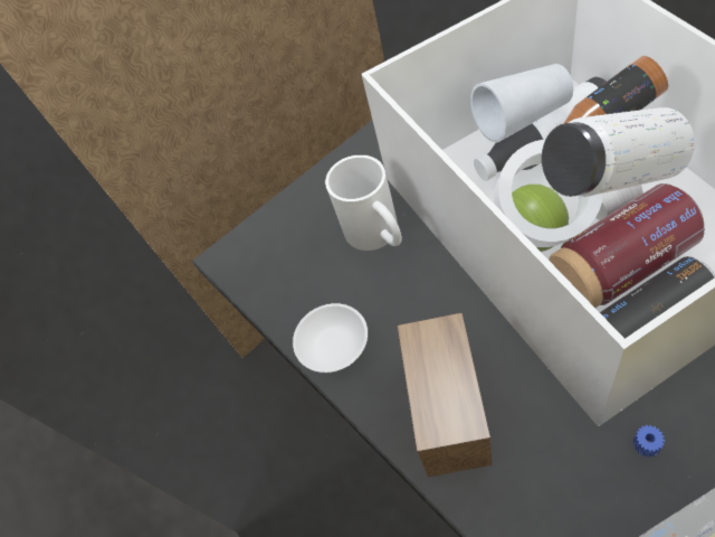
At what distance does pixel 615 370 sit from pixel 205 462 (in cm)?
116.3

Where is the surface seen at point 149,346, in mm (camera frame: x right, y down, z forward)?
(-529, 198, 1660)

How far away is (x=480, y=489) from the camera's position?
58.5 centimetres

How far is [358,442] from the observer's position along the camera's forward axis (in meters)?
1.40

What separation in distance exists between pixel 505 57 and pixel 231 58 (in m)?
0.51

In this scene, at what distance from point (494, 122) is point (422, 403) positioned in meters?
0.36

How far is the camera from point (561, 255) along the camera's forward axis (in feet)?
2.04

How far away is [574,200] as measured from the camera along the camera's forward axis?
2.422ft

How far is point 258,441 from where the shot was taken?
4.773 ft

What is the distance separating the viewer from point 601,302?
2.041 ft

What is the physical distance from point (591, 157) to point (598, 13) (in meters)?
0.32

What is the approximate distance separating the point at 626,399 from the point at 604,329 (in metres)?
0.15

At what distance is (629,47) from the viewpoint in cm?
71.5

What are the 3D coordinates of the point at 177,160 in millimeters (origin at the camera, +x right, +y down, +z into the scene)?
(-312, -187, 1125)

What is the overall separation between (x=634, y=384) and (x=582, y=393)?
0.05 meters

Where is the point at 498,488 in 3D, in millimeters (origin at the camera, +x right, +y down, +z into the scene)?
(132, 205, 582)

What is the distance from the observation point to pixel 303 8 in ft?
3.67

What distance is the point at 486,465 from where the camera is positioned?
1.950 ft
